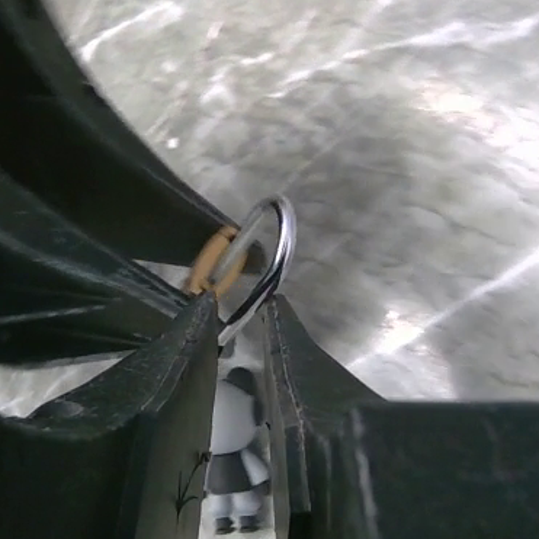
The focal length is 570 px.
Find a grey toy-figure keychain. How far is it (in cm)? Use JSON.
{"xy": [238, 474], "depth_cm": 20.9}
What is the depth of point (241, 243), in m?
0.185
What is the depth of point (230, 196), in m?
0.244
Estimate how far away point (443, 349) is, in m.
0.169
